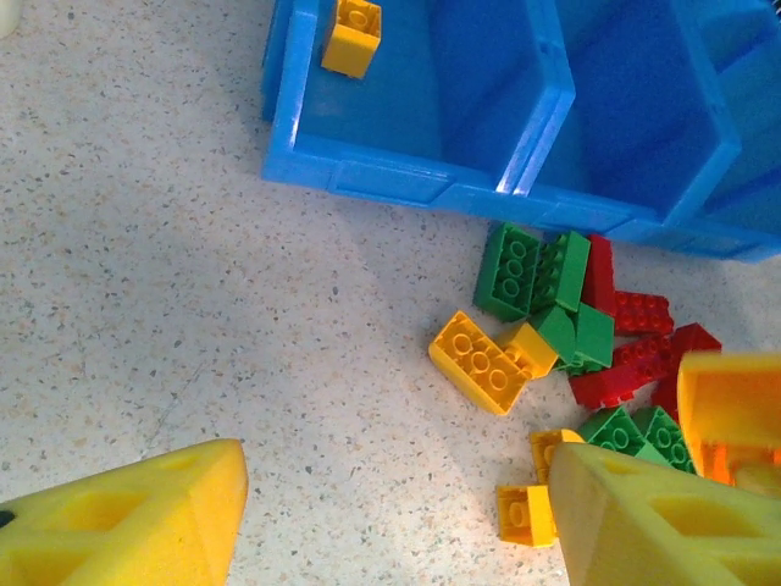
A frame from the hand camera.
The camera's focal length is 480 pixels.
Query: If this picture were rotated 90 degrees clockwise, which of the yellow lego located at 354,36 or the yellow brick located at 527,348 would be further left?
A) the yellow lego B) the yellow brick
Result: B)
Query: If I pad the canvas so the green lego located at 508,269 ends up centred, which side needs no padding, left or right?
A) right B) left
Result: B)
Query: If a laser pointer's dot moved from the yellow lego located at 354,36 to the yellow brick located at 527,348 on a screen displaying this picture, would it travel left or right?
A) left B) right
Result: B)
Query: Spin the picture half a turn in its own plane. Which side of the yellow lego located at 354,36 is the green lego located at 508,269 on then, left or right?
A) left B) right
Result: A)
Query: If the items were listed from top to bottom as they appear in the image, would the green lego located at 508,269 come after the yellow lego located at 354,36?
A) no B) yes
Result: B)
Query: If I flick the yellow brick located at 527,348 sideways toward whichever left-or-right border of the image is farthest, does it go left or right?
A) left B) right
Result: A)
